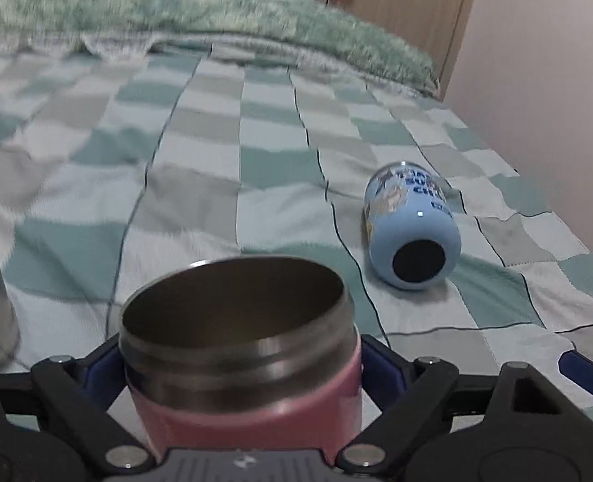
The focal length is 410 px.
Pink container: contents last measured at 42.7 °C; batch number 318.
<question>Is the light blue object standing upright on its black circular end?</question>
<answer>No, it is lying on its side with the black circle facing the camera.</answer>
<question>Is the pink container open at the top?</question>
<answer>Yes, it's open.</answer>
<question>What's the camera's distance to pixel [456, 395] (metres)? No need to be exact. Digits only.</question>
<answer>0.09</answer>
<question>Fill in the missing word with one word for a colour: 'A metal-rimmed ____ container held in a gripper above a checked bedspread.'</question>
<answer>Pink</answer>
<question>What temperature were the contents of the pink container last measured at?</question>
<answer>42.7 °C</answer>
